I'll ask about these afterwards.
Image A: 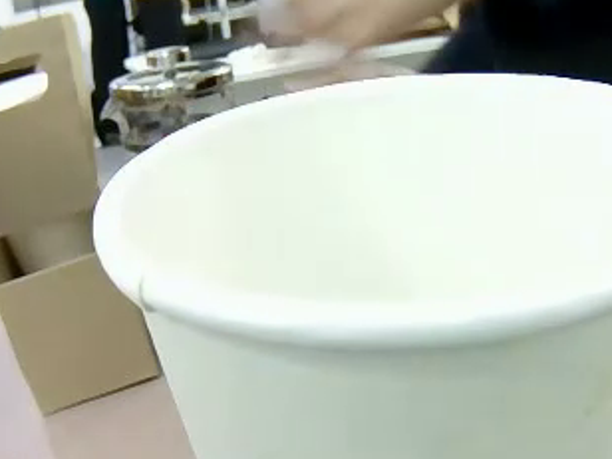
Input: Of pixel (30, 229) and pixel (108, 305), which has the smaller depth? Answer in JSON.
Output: {"answer": "pixel (108, 305)"}
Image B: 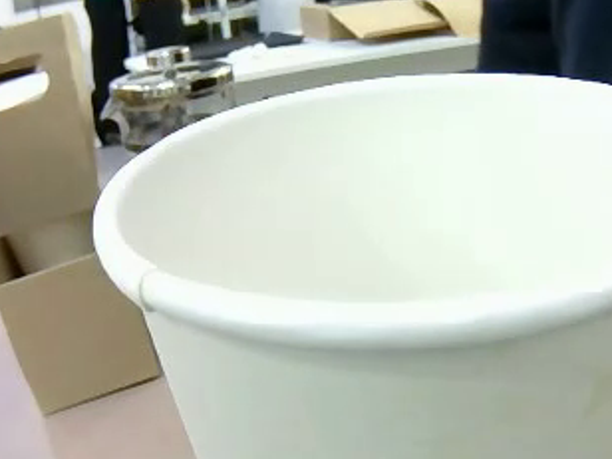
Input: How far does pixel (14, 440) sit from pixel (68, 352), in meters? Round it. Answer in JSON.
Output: {"answer_m": 0.06}
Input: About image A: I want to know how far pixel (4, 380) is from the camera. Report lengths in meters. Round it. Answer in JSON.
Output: {"answer_m": 0.47}
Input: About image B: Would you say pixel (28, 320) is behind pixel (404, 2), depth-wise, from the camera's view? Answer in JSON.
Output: {"answer": false}
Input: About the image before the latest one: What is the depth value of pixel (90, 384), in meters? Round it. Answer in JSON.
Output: {"answer_m": 0.44}
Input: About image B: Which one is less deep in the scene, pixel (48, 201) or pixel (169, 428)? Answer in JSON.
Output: {"answer": "pixel (169, 428)"}
